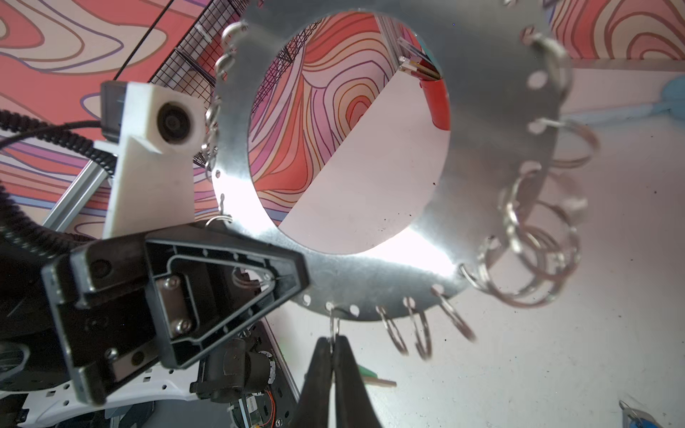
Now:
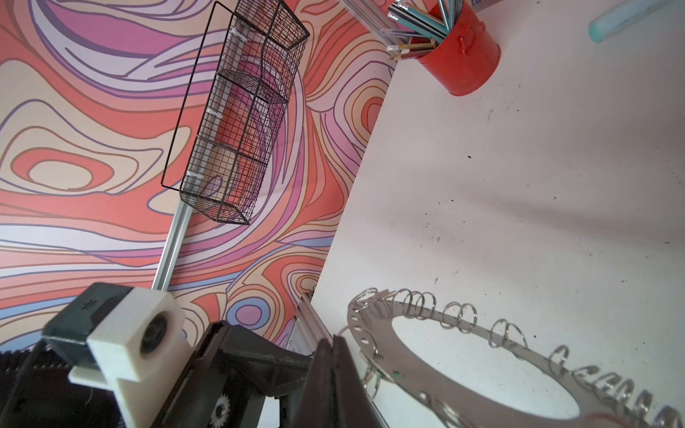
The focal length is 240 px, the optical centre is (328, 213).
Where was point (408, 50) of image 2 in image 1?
[416, 69]
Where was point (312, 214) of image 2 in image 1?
[273, 184]
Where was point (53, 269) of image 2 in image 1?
out of view
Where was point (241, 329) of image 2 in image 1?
moved
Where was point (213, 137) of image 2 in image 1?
[193, 59]
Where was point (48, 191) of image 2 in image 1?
out of view
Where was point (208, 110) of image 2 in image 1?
[197, 26]
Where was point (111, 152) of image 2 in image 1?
[49, 16]
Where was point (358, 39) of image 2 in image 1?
[368, 33]
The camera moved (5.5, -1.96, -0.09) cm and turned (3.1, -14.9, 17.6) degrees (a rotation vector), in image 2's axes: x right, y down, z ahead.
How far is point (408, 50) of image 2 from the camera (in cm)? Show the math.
Match in image 1: (416, 69)
Lens distortion: small, but non-square pixels can throw off triangulation
Depth ≈ 40.7 cm
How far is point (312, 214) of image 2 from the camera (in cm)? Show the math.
Match in image 1: (273, 184)
Lens distortion: small
With the camera's turn undone = (273, 184) rotated by (-3.1, 14.9, -17.6) degrees = (331, 206)
Parallax in x = 331 - 312 = 19 px
Pixels from centre = 331 - 328 = 3 px
Depth = (focal length × move right - pixels from centre × move ahead) / parallax = (240 × 5.5 - 3 × (-0.09)) / 19 = (1320 - (-0.27)) / 19 = 1320.27 / 19 = 69.5 cm
